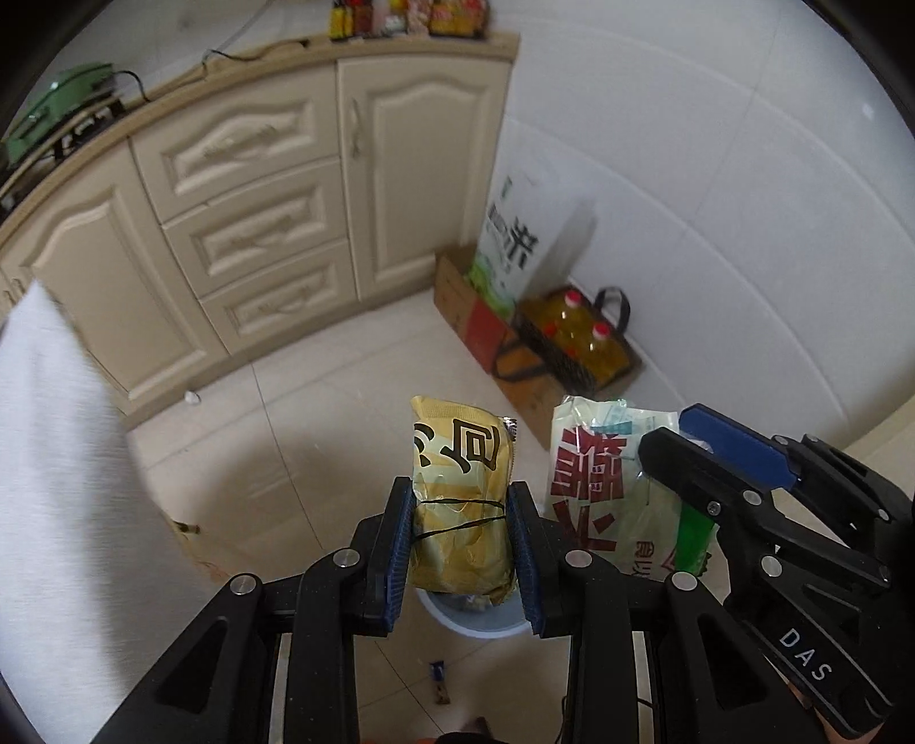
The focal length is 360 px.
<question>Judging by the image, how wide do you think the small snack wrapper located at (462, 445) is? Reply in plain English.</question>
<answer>Roughly 2.7 cm.</answer>
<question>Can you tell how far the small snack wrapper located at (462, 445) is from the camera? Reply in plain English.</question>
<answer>The depth is 11.0 cm.</answer>
